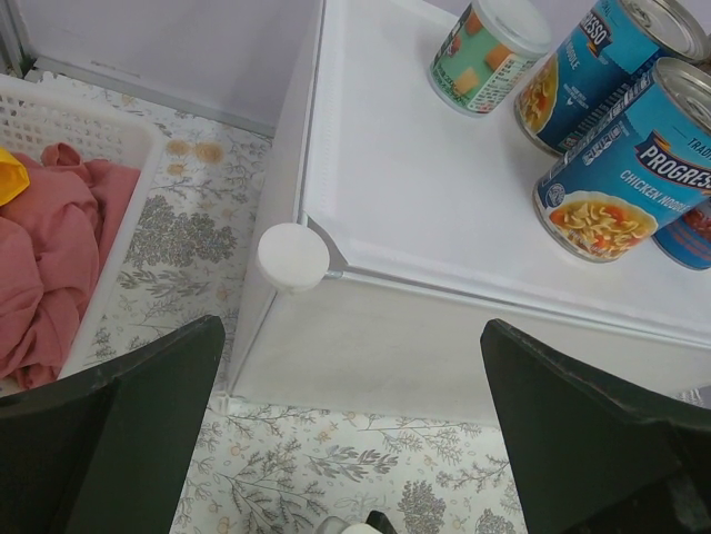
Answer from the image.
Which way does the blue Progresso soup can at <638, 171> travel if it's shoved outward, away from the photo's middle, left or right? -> right
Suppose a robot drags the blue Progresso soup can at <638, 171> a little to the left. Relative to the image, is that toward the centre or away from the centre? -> toward the centre
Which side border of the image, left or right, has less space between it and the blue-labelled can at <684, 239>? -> right
